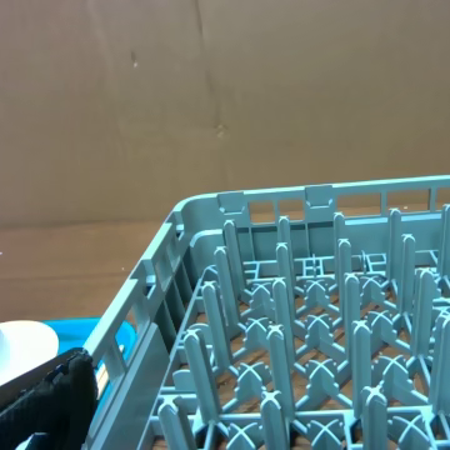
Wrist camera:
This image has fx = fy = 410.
Measure how far the grey dish rack @ [324, 274] is from the gripper's fingertips.

36.2cm

